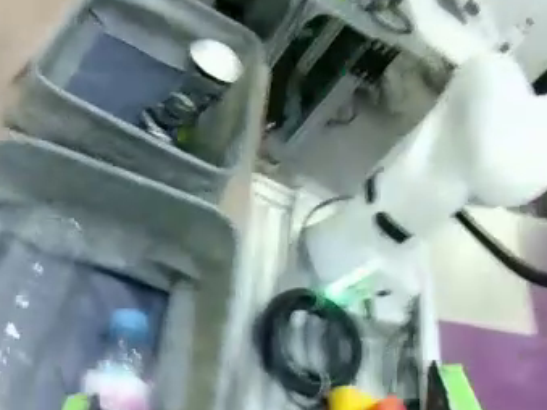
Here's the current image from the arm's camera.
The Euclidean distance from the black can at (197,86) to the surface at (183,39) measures 20cm.
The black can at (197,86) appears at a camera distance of 58cm.
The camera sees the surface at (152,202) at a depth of 47cm.
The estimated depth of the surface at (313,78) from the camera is 209cm.
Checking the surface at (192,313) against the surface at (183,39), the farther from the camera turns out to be the surface at (183,39).
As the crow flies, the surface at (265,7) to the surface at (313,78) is 32cm.
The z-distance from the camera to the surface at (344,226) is 83cm.
